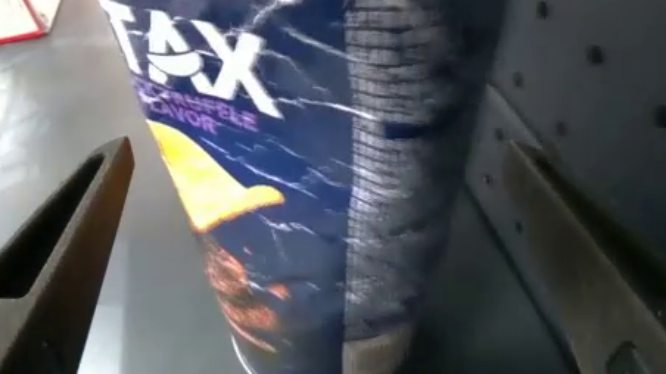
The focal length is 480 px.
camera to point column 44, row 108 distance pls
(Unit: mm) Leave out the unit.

272

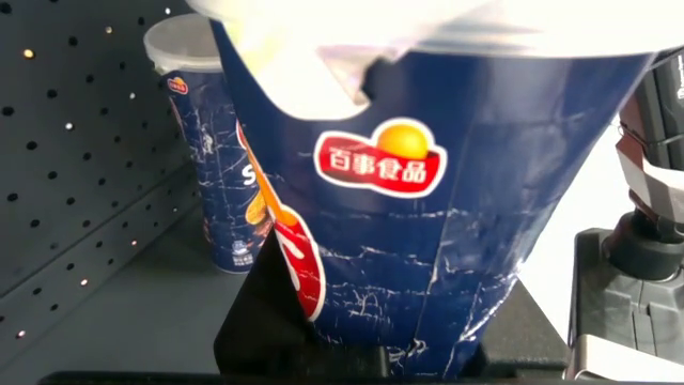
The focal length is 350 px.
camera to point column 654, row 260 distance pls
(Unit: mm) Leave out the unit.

453

